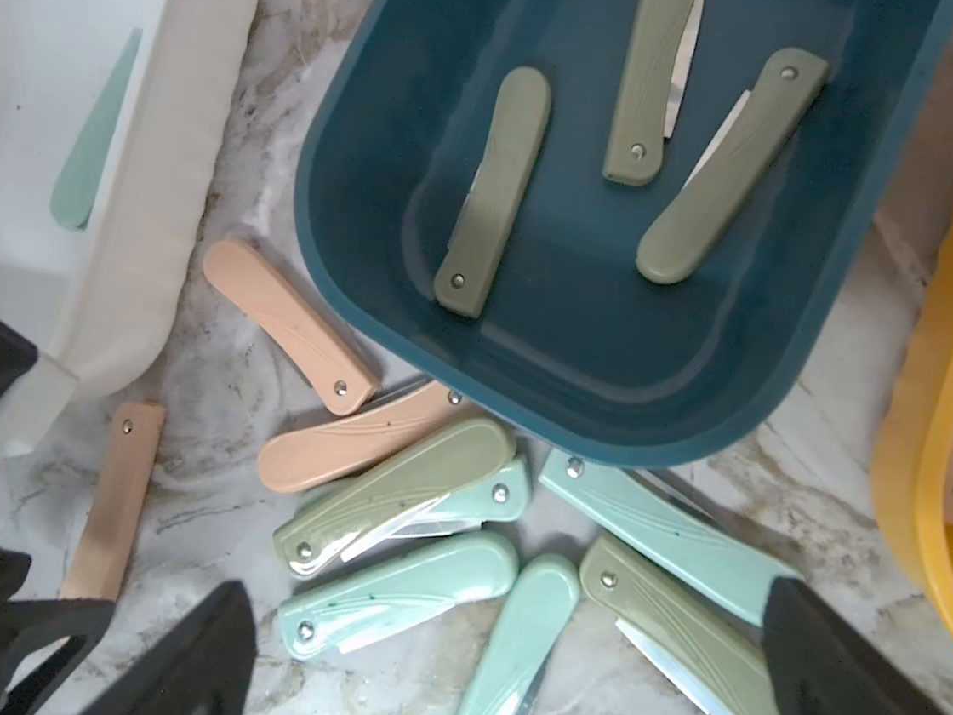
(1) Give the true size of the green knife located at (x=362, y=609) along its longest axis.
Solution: 9.8 centimetres.
